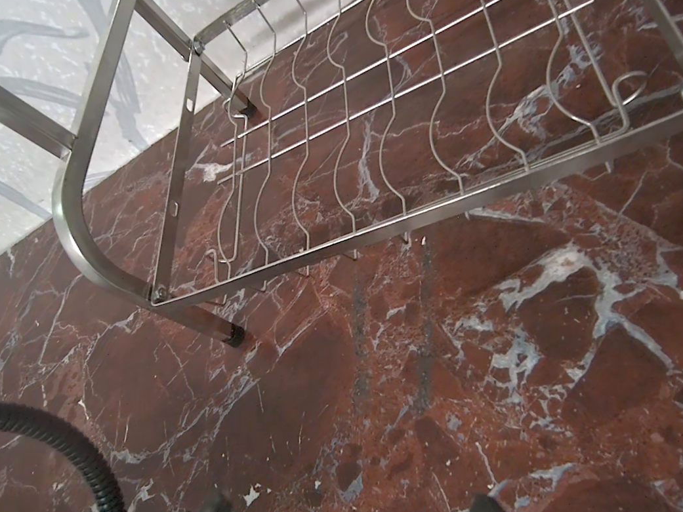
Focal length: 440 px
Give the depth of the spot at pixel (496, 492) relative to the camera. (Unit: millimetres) roughly 221 millimetres
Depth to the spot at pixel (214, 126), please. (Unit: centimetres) roughly 49.4 centimetres
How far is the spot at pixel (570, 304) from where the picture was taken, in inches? roughly 9.4 inches
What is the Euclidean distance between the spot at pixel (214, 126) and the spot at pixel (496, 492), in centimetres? roughly 42.8 centimetres
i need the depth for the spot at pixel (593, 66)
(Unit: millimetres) roughly 267 millimetres
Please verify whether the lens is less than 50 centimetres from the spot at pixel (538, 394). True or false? true
